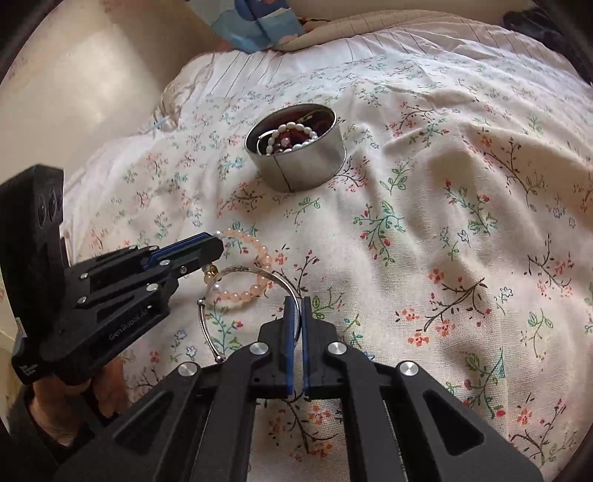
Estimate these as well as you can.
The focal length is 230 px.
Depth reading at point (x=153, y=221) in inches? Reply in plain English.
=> Roughly 11.5 inches.
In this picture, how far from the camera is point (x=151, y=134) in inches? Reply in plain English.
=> Estimated at 19.8 inches.
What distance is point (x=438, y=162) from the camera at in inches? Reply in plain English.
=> About 5.7 inches.
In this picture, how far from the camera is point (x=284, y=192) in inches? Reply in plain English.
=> I'd say 8.9 inches.
